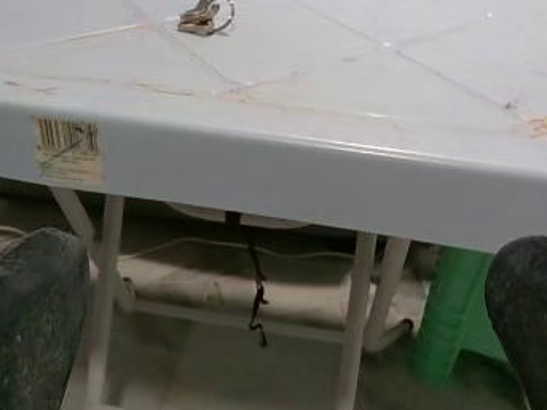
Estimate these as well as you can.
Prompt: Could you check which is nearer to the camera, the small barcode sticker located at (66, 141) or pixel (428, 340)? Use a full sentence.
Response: Comparing the small barcode sticker located at (66, 141) with pixel (428, 340), the nearer to the camera is the small barcode sticker located at (66, 141).

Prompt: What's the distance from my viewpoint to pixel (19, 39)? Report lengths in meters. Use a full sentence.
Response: Pixel (19, 39) appears at a camera distance of 0.373 m.

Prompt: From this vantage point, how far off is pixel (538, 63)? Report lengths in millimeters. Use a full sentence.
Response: The estimated depth of pixel (538, 63) from the camera is 374 mm.

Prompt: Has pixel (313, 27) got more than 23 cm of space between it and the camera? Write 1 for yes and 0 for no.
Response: 1

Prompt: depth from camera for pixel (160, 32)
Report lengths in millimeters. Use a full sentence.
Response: The camera sees pixel (160, 32) at a depth of 395 mm.

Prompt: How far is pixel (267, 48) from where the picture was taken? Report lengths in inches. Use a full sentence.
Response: Seen from the camera, pixel (267, 48) lies at a depth of 14.8 in.

